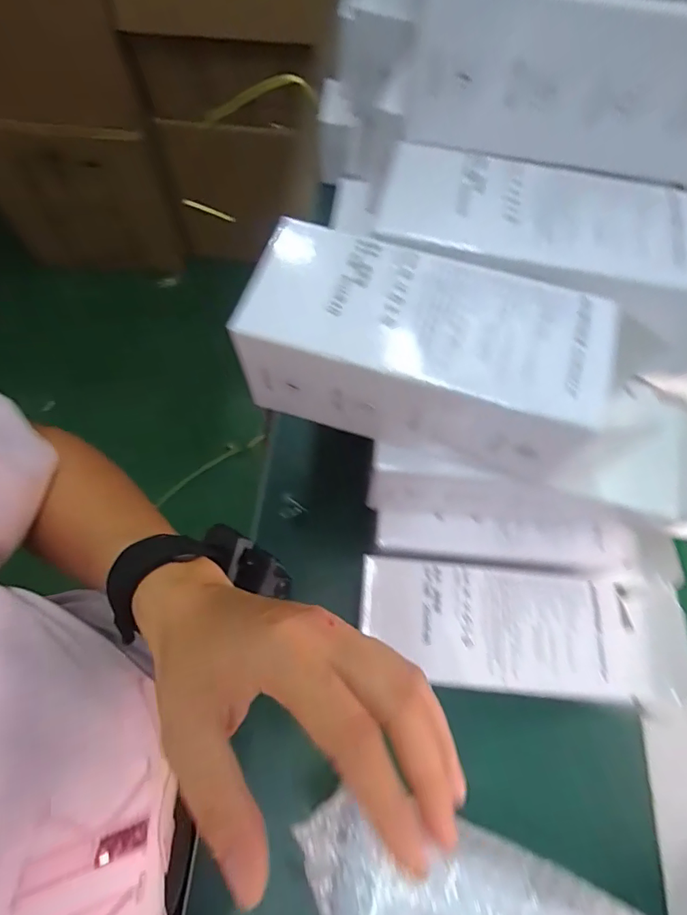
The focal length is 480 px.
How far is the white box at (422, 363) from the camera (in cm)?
23.8
